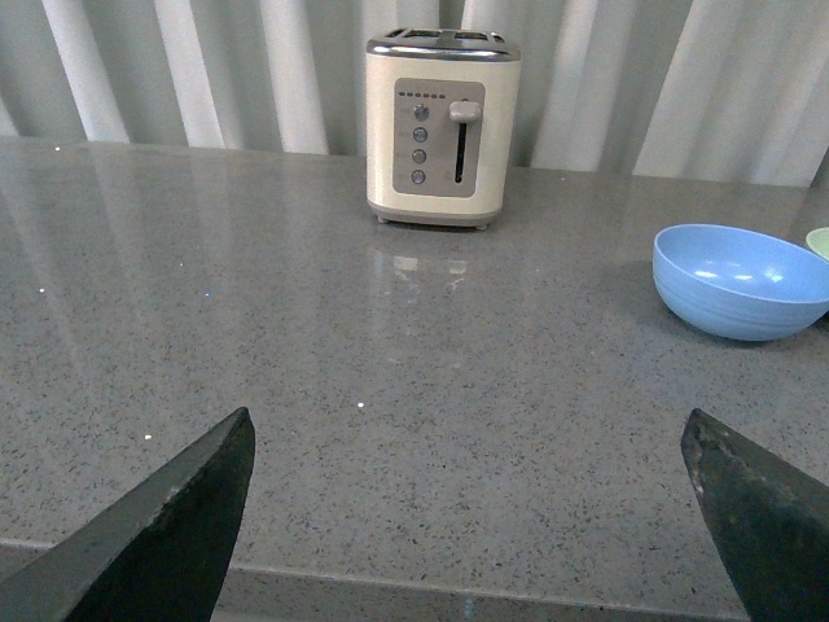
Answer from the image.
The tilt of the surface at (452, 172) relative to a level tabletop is 86°.
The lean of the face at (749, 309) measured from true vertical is 15°.
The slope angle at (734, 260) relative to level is 64°.
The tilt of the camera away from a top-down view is 59°.
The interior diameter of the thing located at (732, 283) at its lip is 0.130 metres.
